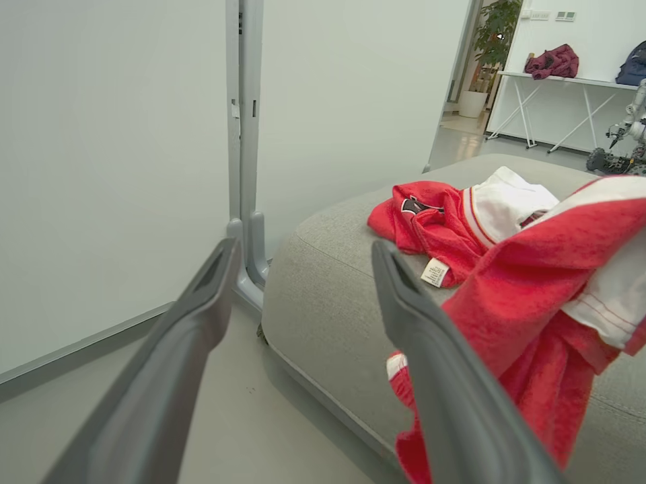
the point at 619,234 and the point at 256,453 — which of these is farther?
the point at 256,453

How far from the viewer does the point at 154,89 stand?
517mm

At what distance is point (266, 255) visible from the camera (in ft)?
2.93

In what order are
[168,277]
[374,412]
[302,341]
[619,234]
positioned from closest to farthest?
[619,234]
[374,412]
[302,341]
[168,277]

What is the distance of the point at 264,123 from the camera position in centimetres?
71.8

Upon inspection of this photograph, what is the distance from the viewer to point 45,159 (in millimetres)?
437

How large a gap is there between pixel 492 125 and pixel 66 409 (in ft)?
13.98

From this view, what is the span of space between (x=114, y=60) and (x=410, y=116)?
3.209ft

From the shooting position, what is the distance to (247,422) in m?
0.58

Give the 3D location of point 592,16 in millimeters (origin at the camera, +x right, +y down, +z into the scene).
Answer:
(2411, -2016, 2911)

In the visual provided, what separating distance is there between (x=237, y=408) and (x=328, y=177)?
64.5 cm

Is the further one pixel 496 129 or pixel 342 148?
pixel 496 129

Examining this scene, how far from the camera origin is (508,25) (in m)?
3.66

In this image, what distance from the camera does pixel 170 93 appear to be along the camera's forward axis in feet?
1.77

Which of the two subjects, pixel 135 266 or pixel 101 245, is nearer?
pixel 101 245

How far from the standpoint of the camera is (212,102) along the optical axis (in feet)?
1.99

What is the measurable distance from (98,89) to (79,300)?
0.36m

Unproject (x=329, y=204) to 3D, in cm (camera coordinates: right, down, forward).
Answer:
(2.0, -11.7, 102.9)

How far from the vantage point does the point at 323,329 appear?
483mm

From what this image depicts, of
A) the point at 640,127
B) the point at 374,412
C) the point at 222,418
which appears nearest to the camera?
the point at 374,412

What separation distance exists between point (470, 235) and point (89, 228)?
59.0cm

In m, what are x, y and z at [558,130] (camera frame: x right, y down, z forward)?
(2.336, -1.113, 3.345)

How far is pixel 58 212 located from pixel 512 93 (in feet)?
13.62
